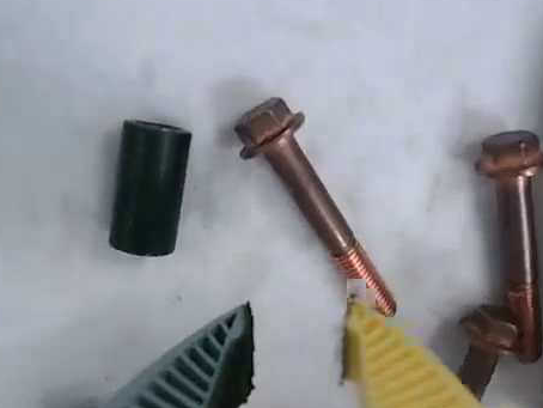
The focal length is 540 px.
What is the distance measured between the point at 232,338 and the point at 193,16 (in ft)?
0.343

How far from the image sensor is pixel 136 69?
6.75 inches

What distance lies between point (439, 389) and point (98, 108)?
13.0 cm

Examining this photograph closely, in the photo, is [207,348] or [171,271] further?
[171,271]

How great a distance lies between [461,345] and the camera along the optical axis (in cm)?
18.1

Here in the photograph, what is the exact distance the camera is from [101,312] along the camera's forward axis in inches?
6.95

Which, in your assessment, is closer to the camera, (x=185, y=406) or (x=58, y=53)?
(x=185, y=406)

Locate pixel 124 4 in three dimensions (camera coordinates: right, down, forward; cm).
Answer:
(-4.4, -6.1, 17.0)

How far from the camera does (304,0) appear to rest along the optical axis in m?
0.172

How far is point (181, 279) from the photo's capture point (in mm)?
176

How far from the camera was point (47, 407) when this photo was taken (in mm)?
178

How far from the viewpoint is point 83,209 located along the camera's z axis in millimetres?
174

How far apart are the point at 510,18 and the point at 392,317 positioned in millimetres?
104

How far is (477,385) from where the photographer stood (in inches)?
6.91

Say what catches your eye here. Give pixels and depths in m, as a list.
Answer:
- loose sleeve [148,187]: 0.157 m
- desk [28,41]: 0.170 m
- bolt [313,208]: 0.167 m

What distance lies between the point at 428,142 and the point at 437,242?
0.108ft

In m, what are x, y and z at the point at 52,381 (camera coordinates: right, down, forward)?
(-0.072, 0.058, 0.178)
